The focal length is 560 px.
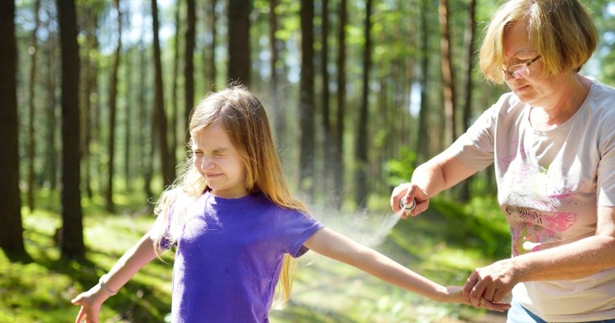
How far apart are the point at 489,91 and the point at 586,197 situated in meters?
29.8

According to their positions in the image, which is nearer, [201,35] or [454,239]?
[454,239]

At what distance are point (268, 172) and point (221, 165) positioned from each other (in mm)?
216

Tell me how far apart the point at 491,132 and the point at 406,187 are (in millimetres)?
441

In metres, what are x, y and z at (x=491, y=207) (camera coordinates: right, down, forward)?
(4.52, 1.13, 13.70)

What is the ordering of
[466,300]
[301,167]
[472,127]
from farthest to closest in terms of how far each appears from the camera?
[301,167] > [472,127] > [466,300]

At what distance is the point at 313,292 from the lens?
7199mm

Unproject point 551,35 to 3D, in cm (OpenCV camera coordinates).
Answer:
(85, -44, 195)

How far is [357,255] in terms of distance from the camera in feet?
6.80

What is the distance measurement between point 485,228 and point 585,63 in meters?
9.38

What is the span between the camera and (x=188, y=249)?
2221mm

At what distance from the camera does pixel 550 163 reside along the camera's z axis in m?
2.08

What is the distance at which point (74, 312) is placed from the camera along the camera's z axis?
18.9 feet

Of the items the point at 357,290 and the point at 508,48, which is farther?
the point at 357,290

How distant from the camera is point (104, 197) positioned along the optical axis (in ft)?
90.8

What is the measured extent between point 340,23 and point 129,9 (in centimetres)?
1414

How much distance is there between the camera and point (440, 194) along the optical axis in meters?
16.9

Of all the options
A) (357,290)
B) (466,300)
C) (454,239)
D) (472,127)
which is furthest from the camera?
(454,239)

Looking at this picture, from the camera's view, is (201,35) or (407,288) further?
(201,35)

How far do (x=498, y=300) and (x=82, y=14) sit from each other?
2094cm

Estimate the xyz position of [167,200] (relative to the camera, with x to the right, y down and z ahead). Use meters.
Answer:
(-0.62, 0.17, 2.48)

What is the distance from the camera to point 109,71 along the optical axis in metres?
29.4

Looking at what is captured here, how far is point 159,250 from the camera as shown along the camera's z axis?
241 cm
